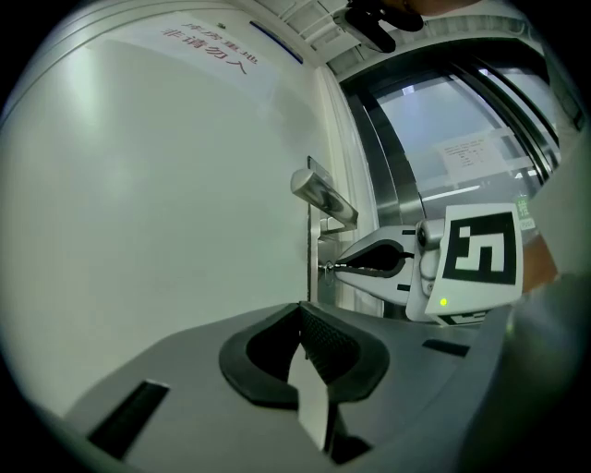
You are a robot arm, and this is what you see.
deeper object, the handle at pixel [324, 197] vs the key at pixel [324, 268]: the key
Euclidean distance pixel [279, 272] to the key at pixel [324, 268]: 8 cm
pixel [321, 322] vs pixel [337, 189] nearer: pixel [321, 322]
